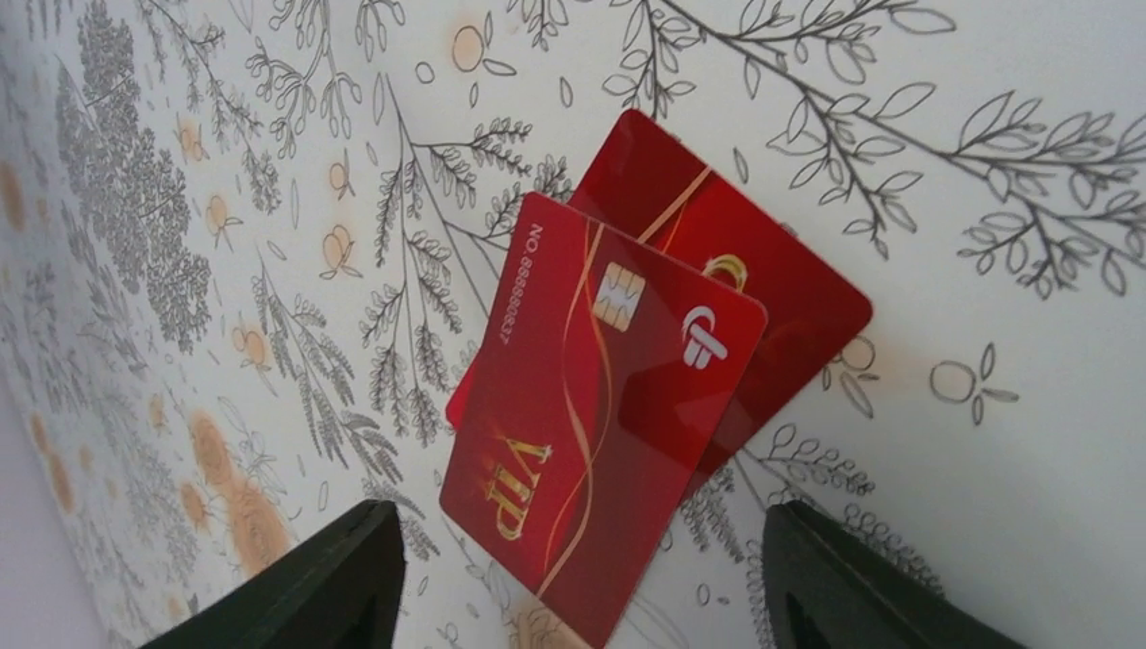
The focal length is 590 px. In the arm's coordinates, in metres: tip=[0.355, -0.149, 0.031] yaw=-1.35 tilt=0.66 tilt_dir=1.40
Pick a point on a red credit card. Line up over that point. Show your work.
Red credit card: pixel (618, 345)
Going straight down, the gripper lands at: (652, 483)
Error right in the image ≈ -0.007 m
Error up in the image ≈ 0.026 m
Image right, in the arm's axes = (cos(yaw), sin(yaw)) = (cos(-1.35), sin(-1.35)) = (0.219, -0.976)
Image up, in the arm's axes = (-sin(yaw), cos(yaw)) = (0.976, 0.219)
Move = error right × image right + error up × image up = -0.007 × (0.219, -0.976) + 0.026 × (0.976, 0.219) = (0.024, 0.013) m
Goal = tip + move = (0.355, -0.149) + (0.024, 0.013) = (0.379, -0.136) m
Length of the move = √(0.024² + 0.013²) = 0.027 m
Lined up to begin with (within 0.02 m)? 0.027 ≥ 0.02, so no
